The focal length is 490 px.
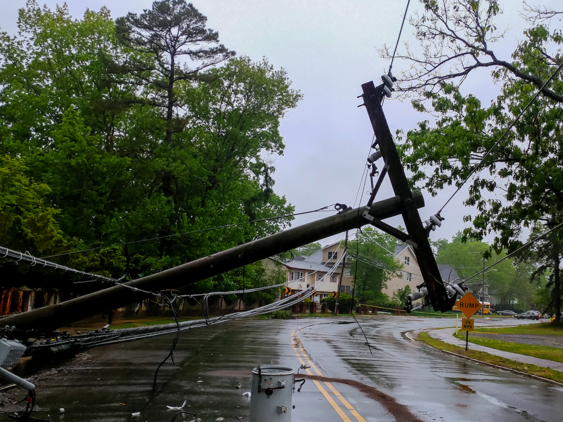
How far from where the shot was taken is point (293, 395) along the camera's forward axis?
998cm

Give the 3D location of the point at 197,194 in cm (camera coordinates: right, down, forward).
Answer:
(-547, -107, 3219)

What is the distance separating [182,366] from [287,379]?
728 cm

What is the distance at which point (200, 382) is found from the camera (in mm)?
10846

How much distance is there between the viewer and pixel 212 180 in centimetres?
3276

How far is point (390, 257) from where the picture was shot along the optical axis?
68.7 metres

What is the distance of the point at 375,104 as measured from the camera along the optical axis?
780cm

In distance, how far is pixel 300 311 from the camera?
55497 mm

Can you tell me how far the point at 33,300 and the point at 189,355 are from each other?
10727 mm

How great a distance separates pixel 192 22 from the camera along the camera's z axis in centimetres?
2996

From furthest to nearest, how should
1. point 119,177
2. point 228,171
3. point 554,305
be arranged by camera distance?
1. point 554,305
2. point 228,171
3. point 119,177

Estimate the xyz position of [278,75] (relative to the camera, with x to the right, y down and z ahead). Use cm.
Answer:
(-24, -974, 3544)

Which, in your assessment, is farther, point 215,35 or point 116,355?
point 215,35

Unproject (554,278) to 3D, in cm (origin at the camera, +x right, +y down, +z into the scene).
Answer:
(2745, 679, 4940)

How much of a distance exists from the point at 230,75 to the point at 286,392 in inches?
1144

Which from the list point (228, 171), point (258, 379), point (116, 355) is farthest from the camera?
point (228, 171)

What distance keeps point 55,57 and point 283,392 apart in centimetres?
2832

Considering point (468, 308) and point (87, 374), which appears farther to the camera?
point (468, 308)

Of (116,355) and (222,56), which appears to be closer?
(116,355)

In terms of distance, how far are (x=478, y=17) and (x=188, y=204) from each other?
69.4 ft

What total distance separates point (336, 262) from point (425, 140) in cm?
666

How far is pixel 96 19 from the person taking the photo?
3230cm

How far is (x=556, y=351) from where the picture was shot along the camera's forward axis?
77.4ft
